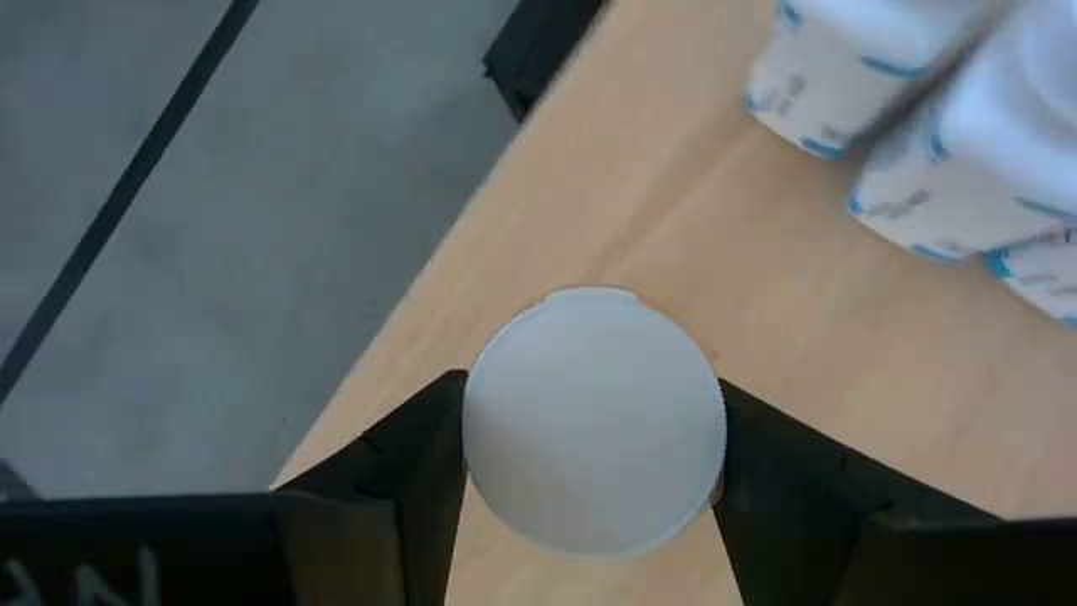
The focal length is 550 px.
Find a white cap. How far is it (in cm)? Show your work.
Position in the image: (596, 409)
Endpoints: (594, 288), (594, 556)
Size in the image = 556 - 288 = 268 px
Physical size: about 4.5 cm
Distance = focal length * physical size / size in the image = 550 * 4.5 / 268 = 9.2 cm
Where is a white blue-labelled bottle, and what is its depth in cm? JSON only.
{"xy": [1034, 266], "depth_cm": 13.6}
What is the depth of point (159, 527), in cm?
3.5
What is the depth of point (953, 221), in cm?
13.0
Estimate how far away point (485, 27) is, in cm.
114.7
